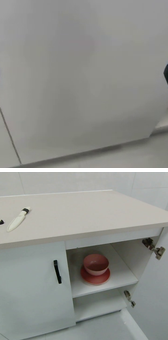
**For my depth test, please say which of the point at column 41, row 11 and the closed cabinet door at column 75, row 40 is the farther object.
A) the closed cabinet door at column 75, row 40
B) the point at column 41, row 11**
A

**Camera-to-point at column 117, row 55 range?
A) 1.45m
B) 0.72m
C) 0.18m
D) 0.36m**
D

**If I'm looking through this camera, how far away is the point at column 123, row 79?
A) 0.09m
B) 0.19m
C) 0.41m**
C

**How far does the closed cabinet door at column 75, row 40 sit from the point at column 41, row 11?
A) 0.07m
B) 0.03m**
A

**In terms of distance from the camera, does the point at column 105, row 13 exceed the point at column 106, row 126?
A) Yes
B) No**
B

